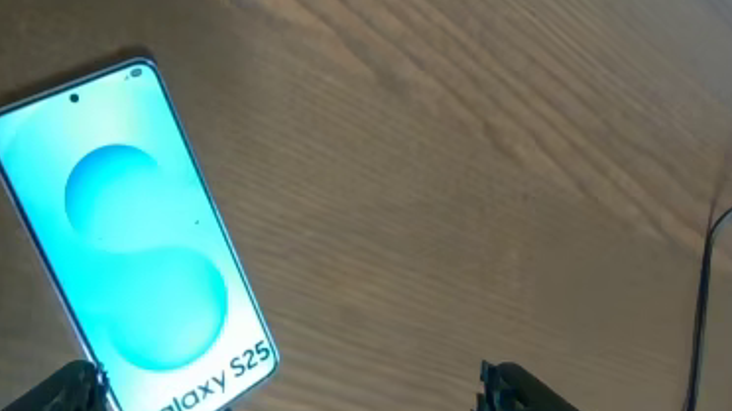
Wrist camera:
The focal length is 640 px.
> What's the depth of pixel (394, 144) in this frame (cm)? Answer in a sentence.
Seen from the camera, pixel (394, 144) lies at a depth of 33.1 centimeters.
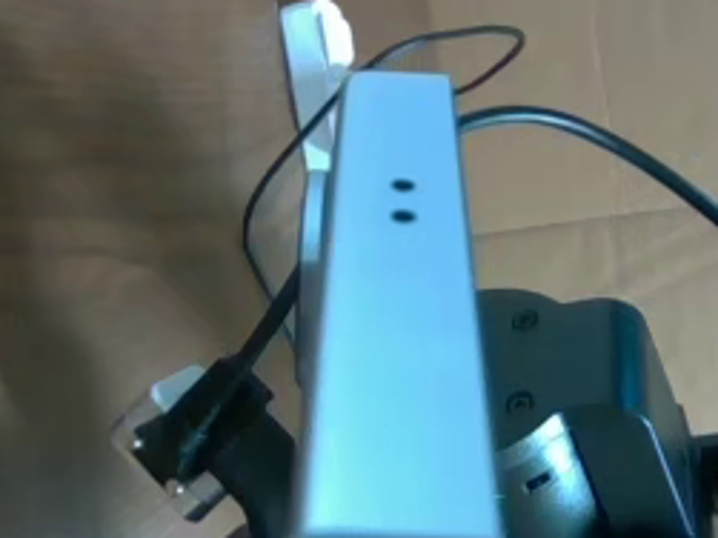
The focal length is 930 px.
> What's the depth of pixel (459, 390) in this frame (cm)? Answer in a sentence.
Seen from the camera, pixel (459, 390) lies at a depth of 8.3 centimeters.
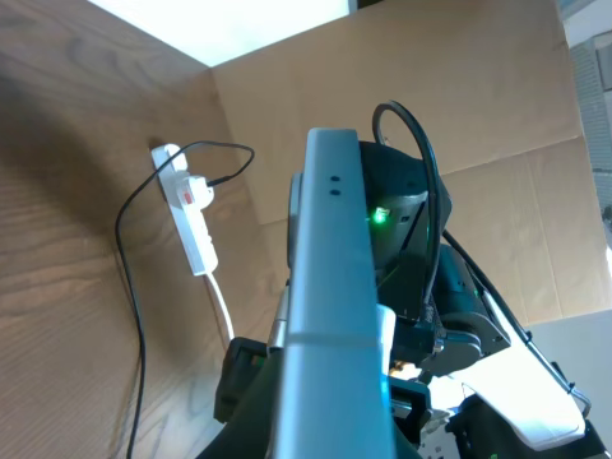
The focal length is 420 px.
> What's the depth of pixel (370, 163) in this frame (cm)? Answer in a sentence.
Seen from the camera, pixel (370, 163) lies at a depth of 22.6 centimeters.
